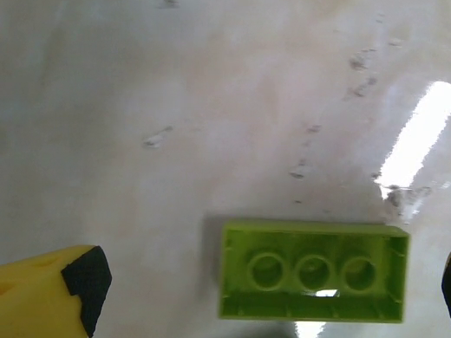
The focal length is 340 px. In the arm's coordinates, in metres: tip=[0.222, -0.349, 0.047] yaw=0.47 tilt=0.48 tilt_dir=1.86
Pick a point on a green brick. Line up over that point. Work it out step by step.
Green brick: pixel (280, 265)
Spot straight below the gripper: (267, 240)
Error right in the image ≈ 0.004 m
Error up in the image ≈ -0.010 m
Image right, in the arm's axes = (cos(yaw), sin(yaw)) = (cos(0.47), sin(0.47)) = (0.892, 0.453)
Image up, in the arm's axes = (-sin(yaw), cos(yaw)) = (-0.453, 0.892)
Move = error right × image right + error up × image up = 0.004 × (0.892, 0.453) + (-0.010) × (-0.453, 0.892) = (0.008, -0.007) m
Target = tip + move = (0.222, -0.349) + (0.008, -0.007) = (0.230, -0.356) m
Distance to move = √(0.008² + (-0.007)²) = 0.011 m
Lined up before the move (within 0.02 m)? 0.011 < 0.02, so yes
